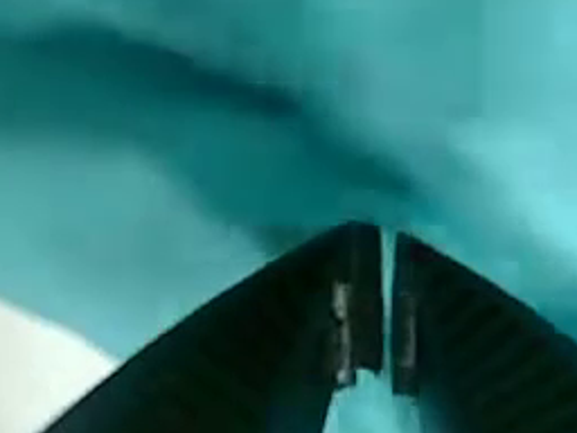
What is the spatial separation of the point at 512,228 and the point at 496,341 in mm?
33

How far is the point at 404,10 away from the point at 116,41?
40 millimetres

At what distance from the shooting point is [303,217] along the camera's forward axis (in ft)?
0.488

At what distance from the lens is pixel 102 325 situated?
16.9cm

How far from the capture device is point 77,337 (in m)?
0.172

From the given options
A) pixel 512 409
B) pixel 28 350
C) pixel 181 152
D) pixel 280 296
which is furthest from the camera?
pixel 28 350

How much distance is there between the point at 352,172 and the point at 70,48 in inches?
1.66

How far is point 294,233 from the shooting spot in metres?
0.150

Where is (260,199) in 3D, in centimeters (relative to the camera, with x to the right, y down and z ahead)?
(-0.4, -0.2, 14.8)

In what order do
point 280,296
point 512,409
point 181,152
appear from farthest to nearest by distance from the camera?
point 181,152, point 280,296, point 512,409

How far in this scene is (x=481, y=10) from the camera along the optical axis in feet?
0.411

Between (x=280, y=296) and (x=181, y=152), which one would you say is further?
(x=181, y=152)

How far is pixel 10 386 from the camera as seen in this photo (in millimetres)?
201

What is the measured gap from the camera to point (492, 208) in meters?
0.140

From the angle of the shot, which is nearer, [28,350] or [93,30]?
[93,30]

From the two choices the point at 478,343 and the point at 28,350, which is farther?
the point at 28,350

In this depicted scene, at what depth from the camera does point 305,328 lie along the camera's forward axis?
115 millimetres

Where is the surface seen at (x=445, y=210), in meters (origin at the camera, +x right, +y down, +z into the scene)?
(0.022, -0.001, 0.142)

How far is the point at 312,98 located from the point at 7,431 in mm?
106

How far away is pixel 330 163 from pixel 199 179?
19mm

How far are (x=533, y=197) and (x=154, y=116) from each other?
5.4 cm

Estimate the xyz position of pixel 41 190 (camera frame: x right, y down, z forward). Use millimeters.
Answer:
(-35, -4, 155)

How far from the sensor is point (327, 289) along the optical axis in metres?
0.123
